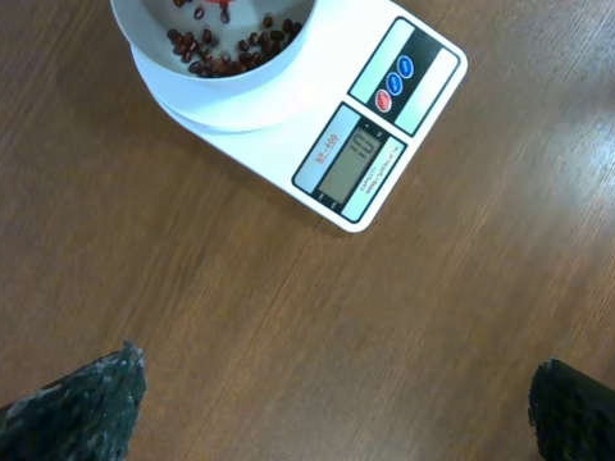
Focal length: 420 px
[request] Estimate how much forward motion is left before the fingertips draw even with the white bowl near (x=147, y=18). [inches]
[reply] Looks like 8.3 in.
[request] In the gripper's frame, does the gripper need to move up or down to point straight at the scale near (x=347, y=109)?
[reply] It's up in the gripper's frame.
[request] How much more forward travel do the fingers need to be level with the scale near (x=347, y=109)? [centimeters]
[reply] Close to 22.7 cm.
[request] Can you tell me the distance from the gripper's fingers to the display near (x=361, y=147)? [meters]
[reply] 0.217 m.
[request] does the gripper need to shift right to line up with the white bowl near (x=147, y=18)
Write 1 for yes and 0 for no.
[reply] 0
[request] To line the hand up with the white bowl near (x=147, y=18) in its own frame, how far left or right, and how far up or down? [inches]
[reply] Go 4.7 in left and 3.1 in up.
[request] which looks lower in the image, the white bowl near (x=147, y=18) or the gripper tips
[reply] The gripper tips are lower in the image.
